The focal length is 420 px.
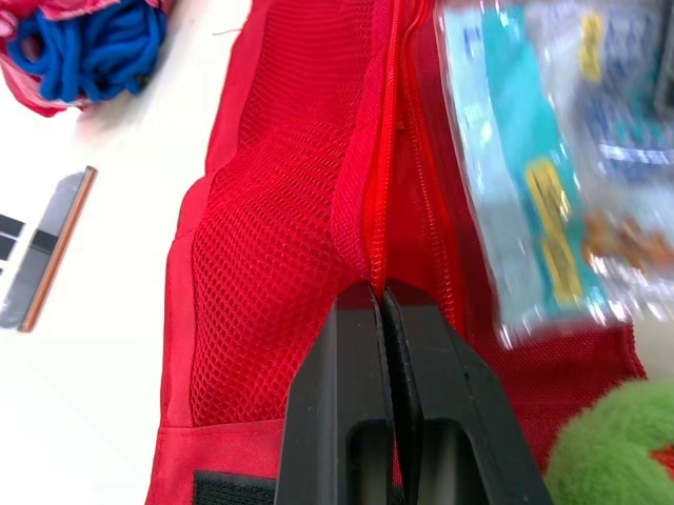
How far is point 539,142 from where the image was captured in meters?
0.098

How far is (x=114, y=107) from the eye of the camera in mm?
392

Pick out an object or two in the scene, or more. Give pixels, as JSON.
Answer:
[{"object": "red mesh pouch", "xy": [274, 211]}]

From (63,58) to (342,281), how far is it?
346 millimetres

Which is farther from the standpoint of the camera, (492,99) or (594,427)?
(492,99)

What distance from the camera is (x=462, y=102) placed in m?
0.108

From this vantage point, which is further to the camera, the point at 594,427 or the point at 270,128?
the point at 270,128

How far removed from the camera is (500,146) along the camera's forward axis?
0.336 feet

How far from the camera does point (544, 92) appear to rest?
9.9 centimetres

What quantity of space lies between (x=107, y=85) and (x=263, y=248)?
0.333 meters

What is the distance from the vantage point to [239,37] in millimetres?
214

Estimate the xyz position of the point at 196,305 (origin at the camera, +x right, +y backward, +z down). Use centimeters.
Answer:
(-5.0, -14.9, 1.9)

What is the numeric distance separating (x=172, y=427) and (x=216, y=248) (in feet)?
0.208

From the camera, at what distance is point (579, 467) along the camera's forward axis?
0.236ft

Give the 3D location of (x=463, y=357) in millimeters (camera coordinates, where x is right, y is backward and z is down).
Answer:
(21, -68, 17)

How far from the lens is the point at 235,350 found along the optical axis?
128 millimetres

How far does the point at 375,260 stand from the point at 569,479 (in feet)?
0.185

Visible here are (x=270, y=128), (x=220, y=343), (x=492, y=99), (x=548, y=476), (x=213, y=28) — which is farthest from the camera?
(x=213, y=28)
